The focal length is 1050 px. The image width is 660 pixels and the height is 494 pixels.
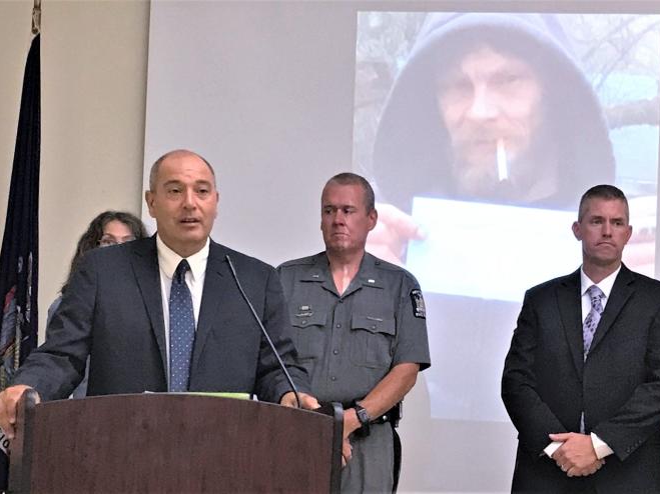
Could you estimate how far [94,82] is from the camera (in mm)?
5134

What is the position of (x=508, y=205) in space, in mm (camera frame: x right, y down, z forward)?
(802, -187, 4703)

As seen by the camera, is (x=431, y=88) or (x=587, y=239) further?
(x=431, y=88)

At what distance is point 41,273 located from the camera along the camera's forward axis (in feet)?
17.0

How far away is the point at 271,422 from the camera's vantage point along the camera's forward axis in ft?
6.41

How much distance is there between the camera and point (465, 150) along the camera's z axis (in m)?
4.75

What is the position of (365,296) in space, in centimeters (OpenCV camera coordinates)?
(13, 18, 374)

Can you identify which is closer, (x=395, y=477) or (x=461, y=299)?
(x=395, y=477)

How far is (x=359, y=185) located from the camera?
12.5 ft

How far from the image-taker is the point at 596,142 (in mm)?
4682

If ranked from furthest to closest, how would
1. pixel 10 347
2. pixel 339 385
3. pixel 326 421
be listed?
pixel 10 347
pixel 339 385
pixel 326 421

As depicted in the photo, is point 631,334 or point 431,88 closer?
point 631,334

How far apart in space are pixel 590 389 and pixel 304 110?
1973mm

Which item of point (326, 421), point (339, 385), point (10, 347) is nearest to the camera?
point (326, 421)

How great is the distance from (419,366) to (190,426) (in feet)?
6.26

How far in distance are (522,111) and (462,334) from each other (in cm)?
105

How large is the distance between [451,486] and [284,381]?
7.80ft

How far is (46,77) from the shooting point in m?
5.18

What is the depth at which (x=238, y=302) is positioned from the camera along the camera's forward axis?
253cm

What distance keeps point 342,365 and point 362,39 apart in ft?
6.07

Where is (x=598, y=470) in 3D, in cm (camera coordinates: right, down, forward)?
(92, 77, 359)

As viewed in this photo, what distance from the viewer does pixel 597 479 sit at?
11.8 feet

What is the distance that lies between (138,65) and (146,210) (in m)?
0.73
